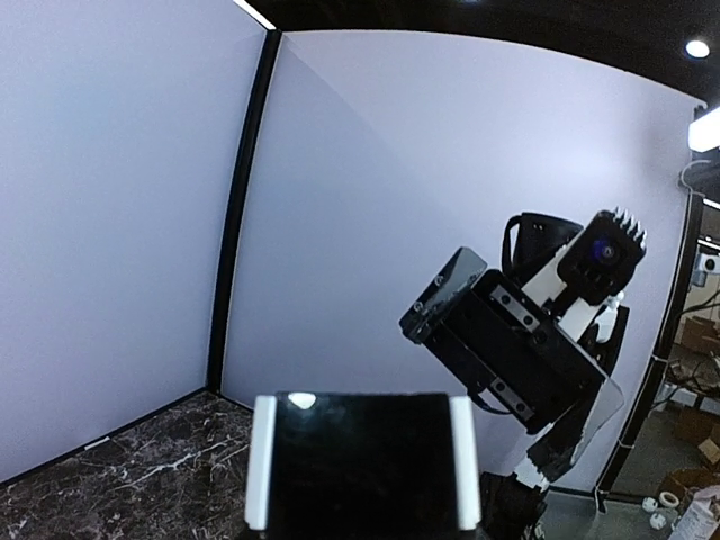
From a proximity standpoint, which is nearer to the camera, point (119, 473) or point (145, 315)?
point (119, 473)

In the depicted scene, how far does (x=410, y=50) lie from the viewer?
2.446ft

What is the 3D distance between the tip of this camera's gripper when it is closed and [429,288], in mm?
126

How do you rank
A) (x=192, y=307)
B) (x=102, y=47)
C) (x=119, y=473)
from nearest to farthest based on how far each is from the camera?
(x=102, y=47)
(x=119, y=473)
(x=192, y=307)

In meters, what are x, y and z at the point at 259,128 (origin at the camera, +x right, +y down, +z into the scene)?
(-0.225, -0.353, 0.893)

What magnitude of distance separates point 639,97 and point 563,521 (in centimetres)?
85.9

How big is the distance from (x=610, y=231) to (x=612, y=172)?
621mm

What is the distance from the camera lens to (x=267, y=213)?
902 mm

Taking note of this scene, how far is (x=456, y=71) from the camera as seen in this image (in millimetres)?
719

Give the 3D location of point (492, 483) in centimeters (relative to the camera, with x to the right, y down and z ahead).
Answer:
(31.3, 46.6, 72.6)

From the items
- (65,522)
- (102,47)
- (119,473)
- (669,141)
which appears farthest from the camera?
(669,141)

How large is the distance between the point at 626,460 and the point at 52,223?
3.944ft

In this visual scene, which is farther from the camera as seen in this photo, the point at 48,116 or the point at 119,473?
the point at 119,473

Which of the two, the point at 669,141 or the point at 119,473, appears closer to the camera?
the point at 119,473

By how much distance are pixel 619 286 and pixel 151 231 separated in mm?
752

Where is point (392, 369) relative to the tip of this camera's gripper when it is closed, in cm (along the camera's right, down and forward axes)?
(8.8, 15.9, 73.0)

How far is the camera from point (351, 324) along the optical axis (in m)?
0.85

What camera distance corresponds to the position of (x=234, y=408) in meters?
0.86

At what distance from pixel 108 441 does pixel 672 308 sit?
45.31 inches

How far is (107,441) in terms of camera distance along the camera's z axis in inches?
23.64

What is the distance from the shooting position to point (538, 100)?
2.191 ft

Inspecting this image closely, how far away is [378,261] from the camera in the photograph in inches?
32.07

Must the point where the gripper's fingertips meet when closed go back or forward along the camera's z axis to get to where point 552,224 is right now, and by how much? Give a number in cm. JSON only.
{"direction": "forward", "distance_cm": 18.0}

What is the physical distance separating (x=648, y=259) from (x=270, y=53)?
3.221 feet

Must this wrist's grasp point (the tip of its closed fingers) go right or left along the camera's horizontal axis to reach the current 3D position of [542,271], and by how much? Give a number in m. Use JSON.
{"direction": "right", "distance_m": 0.137}

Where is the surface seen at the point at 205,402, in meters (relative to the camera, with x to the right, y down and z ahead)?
(-0.352, 0.316, 0.857)

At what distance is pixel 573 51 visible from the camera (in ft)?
6.99
